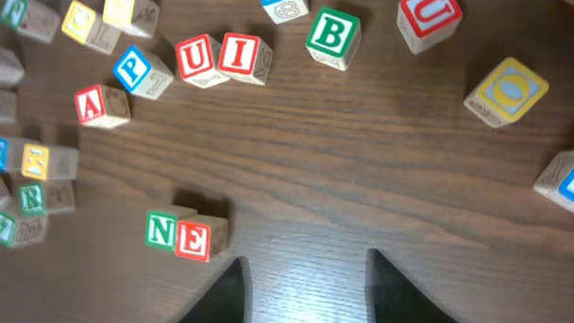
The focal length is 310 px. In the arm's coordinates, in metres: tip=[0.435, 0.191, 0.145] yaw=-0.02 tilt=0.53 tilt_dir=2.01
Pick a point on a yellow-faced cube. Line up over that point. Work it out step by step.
Yellow-faced cube: at (36, 153)
Going straight down, the gripper lands at: (348, 220)
Offset right in the image ≈ -0.285 m
Offset up in the image ≈ 0.054 m
Image right, in the arm's axes = (cos(yaw), sin(yaw)) = (cos(-0.02), sin(-0.02)) = (1.000, -0.020)
Image up, in the arm's axes = (-sin(yaw), cos(yaw)) = (0.020, 1.000)
Move = offset right × image right + offset up × image up = -0.285 × (1.000, -0.020) + 0.054 × (0.020, 1.000) = (-0.284, 0.060) m
New position = tip + move = (0.435, 0.191) + (-0.284, 0.060) = (0.151, 0.251) m
Length of the move = √((-0.284)² + 0.060²) = 0.290 m
Lined up before the move (within 0.02 m)? 0.290 ≥ 0.02, so no
